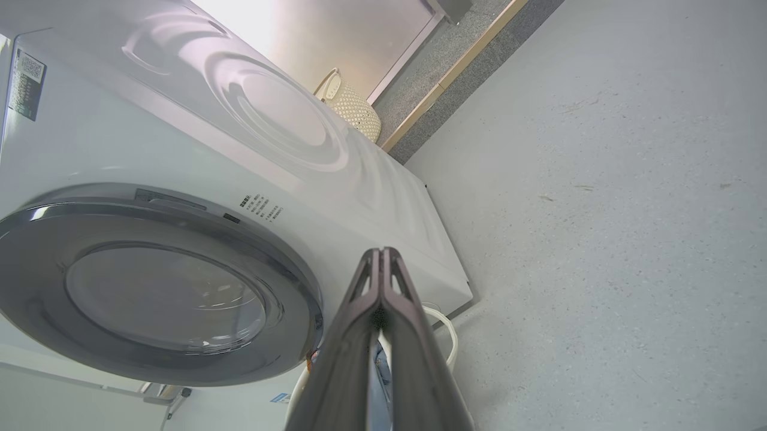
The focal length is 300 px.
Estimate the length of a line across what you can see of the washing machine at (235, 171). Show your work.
Real size ≈ 70.1 cm
Edges: (235, 36), (235, 384)
Size in the image = 384 - 36 = 348 px
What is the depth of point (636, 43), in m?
0.62
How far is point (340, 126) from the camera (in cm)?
71.8
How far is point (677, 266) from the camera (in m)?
0.40
